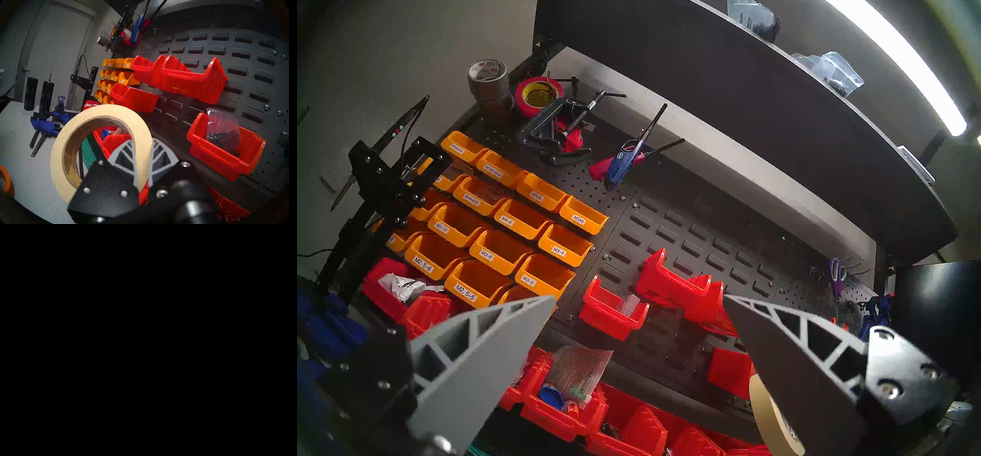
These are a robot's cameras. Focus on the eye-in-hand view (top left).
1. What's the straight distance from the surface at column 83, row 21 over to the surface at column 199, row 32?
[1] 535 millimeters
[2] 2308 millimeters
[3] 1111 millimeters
[2]
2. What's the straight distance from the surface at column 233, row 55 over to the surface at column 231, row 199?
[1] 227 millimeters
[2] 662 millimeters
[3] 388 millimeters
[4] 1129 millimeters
[3]
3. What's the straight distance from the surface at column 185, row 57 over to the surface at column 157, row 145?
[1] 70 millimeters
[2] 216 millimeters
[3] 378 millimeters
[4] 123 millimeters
[3]
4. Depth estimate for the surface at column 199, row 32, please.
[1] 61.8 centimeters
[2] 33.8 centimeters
[2]
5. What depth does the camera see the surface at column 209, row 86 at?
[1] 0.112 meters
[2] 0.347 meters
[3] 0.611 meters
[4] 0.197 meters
[4]
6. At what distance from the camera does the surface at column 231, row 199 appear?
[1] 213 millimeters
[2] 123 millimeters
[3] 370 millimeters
[1]
